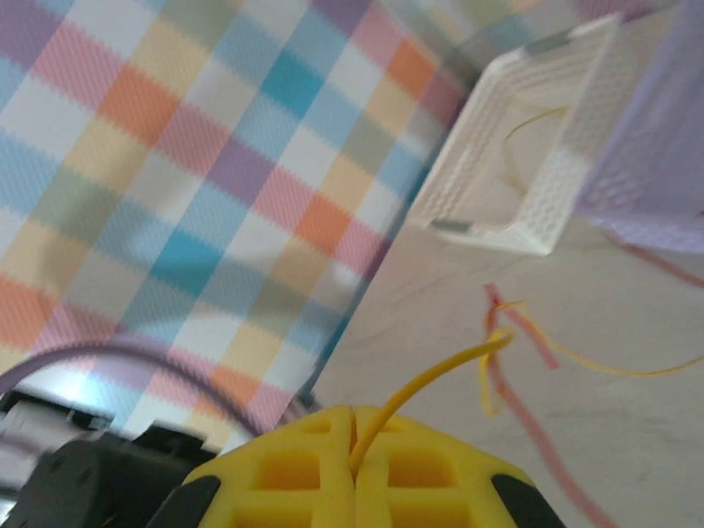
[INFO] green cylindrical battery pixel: not in the image
